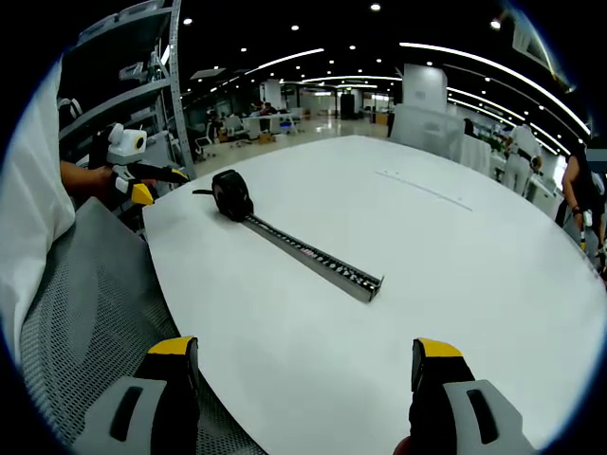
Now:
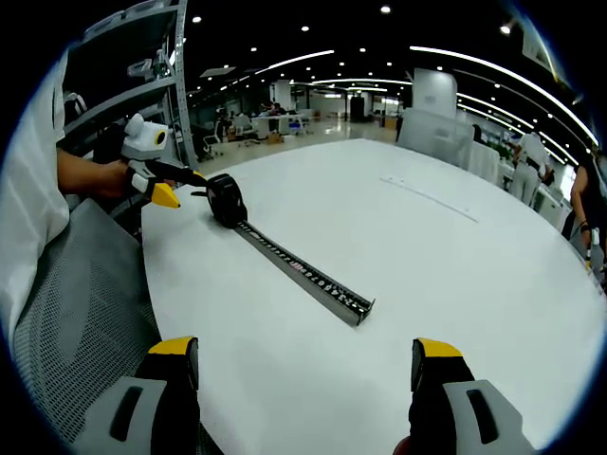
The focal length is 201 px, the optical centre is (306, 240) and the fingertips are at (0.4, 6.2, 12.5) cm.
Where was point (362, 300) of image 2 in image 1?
[371, 278]
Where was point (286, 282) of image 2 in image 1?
[298, 267]
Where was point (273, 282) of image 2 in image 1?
[282, 269]
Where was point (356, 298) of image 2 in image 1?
[366, 277]
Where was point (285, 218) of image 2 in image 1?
[290, 210]
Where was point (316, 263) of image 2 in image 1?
[324, 249]
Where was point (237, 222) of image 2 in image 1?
[245, 215]
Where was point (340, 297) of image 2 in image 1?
[351, 277]
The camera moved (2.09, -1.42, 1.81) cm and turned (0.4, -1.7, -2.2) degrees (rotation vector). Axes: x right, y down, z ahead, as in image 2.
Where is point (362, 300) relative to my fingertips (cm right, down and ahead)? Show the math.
Same point in image 1: (371, 278)
Lens distortion: small
Without the rotation = (371, 278) rotated by (-0.4, 1.7, 2.2) degrees = (376, 282)
Parallax in y = 282 − 300 = -18 px
Pixels from centre = 282 − 240 = 42 px
Depth = (focal length × move down − pixels from centre × move ahead) / parallax = (201 × (-1.42) − 42 × 1.81) / (-18) = (-285.42 − 76.02) / (-18) = -361.44 / (-18) = 20.1 cm
Right of the camera ≈ 5.9 cm
Down from the camera ≈ 6.3 cm
From the fingertips = (right, down, depth) − fingertips = (5.9, 6.3, 20.1) − (0.4, 6.2, 12.5) = (5.5, 0.1, 7.6) cm
If I closed now, would that point be between the fingertips? no
